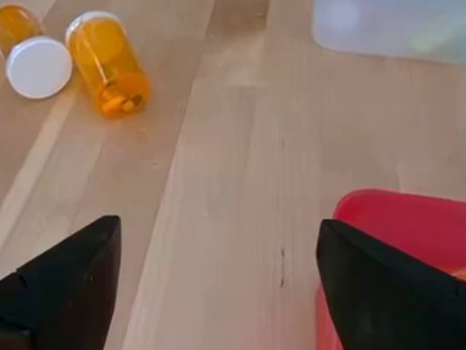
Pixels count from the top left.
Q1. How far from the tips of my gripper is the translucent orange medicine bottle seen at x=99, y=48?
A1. The straight-line distance between the gripper tips and the translucent orange medicine bottle seen at x=99, y=48 is 23.7 centimetres.

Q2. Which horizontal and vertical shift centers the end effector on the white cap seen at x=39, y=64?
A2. Along its own axes, the gripper should go toward the white cap seen at x=39, y=64 by 10.7 centimetres left and 0.9 centimetres up.

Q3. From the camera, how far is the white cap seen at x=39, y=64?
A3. The image puts the white cap seen at x=39, y=64 at a depth of 32.0 centimetres.

